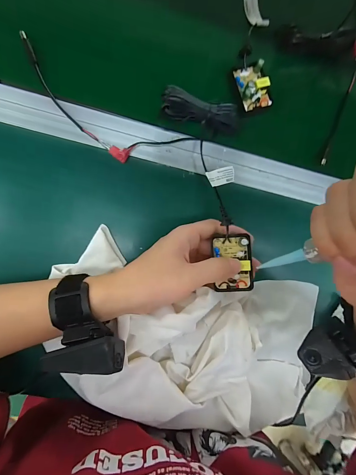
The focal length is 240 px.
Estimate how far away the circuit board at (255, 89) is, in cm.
29.6
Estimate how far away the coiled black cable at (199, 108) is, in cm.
28.9
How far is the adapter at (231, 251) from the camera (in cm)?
24.9
